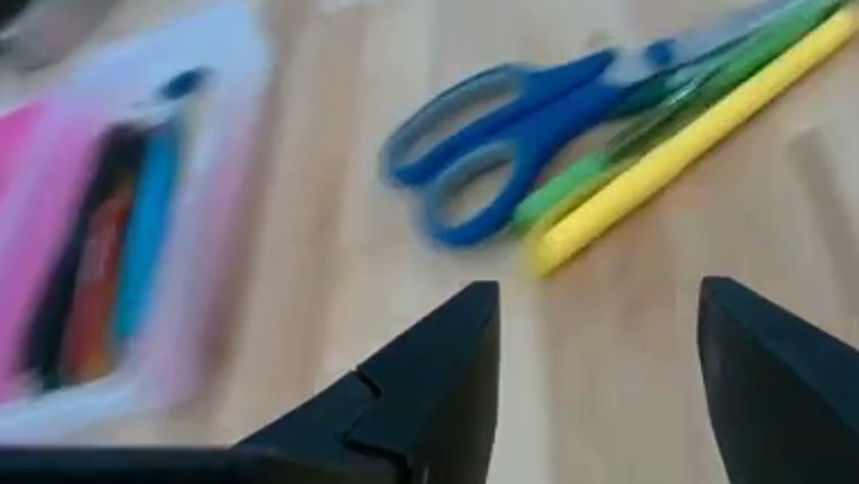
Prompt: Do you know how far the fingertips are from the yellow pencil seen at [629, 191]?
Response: That's about 131 mm.

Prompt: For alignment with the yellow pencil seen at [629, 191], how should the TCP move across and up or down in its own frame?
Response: Move 20 mm right and 27 mm down.

